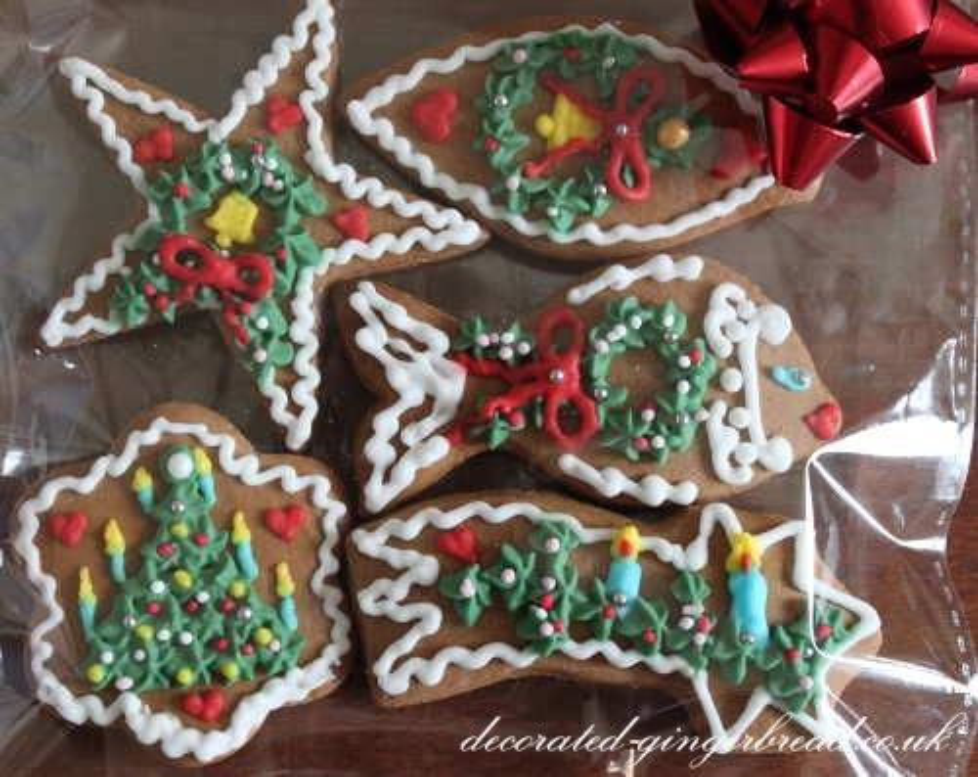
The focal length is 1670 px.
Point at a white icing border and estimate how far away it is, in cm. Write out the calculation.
Pixel: (579, 650)
Edges: (360, 592), (877, 631)
Apparent size = √((877 − 360)² + (631 − 592)²) = 518 px
True size ≈ 10.2 cm
Depth = focal length × true size ÷ apparent size = 1670 × 10.2 ÷ 518 = 32.9 cm
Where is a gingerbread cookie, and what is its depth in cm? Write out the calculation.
Pixel: (609, 605)
Edges: (355, 582), (879, 637)
Apparent size = √((879 − 355)² + (637 − 582)²) = 527 px
True size ≈ 10.3 cm
Depth = focal length × true size ÷ apparent size = 1670 × 10.3 ÷ 527 = 32.6 cm
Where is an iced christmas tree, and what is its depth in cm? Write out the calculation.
Pixel: (186, 594)
Edges: (178, 447), (188, 687)
Apparent size = √((188 − 178)² + (687 − 447)²) = 240 px
True size ≈ 4.7 cm
Depth = focal length × true size ÷ apparent size = 1670 × 4.7 ÷ 240 = 32.7 cm
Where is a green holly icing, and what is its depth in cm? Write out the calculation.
Pixel: (642, 617)
Edges: (446, 574), (826, 664)
Apparent size = √((826 − 446)² + (664 − 574)²) = 391 px
True size ≈ 7.6 cm
Depth = focal length × true size ÷ apparent size = 1670 × 7.6 ÷ 391 = 32.5 cm
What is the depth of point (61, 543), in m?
0.332
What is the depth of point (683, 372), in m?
0.332
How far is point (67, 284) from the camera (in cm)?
34.7
